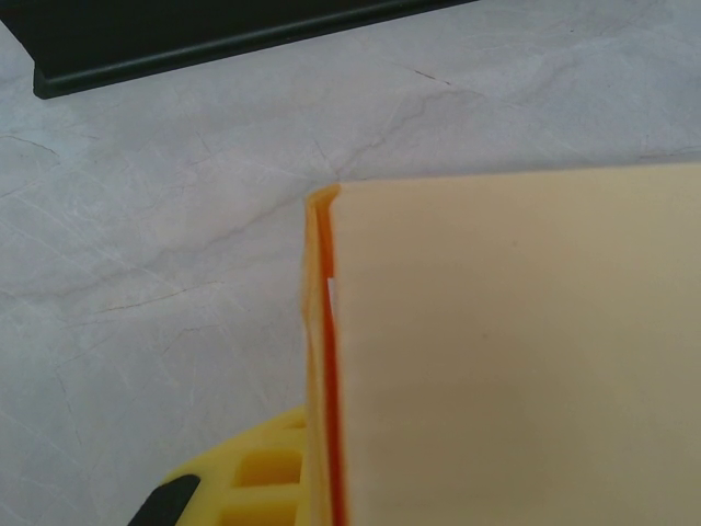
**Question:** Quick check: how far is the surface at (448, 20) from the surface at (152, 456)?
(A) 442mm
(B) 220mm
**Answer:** B

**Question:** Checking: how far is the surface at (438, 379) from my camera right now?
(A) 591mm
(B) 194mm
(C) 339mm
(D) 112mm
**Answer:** D

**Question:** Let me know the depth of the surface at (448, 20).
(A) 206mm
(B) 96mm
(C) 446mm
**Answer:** A

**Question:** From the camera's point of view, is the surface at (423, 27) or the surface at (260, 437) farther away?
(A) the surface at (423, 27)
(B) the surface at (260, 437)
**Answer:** A

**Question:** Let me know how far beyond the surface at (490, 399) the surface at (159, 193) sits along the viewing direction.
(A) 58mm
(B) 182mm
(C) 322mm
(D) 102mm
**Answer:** A

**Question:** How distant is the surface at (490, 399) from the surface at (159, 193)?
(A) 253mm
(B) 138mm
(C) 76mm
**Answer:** B

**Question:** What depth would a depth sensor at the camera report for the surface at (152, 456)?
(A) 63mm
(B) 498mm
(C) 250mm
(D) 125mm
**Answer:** D

